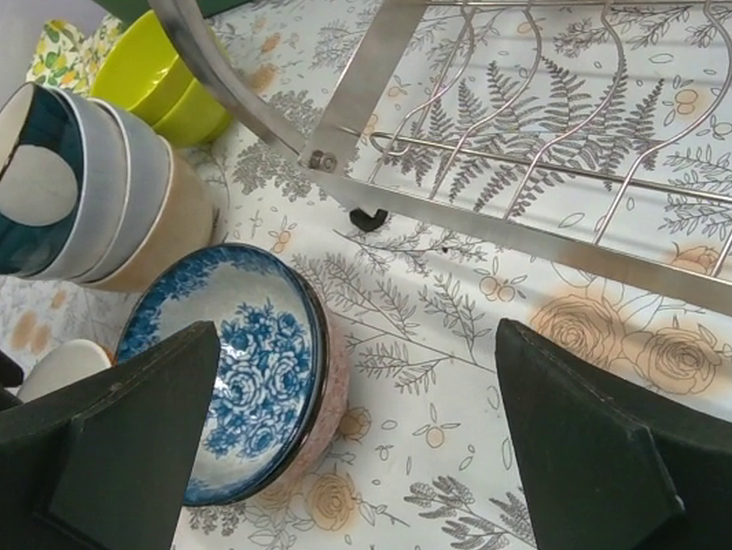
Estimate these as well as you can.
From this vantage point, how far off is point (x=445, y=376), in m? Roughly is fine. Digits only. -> 0.26
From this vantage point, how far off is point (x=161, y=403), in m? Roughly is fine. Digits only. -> 0.11
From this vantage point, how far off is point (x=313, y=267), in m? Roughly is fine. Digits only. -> 0.33
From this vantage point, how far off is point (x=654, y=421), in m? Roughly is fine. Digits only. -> 0.08
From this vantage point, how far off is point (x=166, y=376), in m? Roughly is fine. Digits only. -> 0.11
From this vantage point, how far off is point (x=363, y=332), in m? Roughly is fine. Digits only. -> 0.30
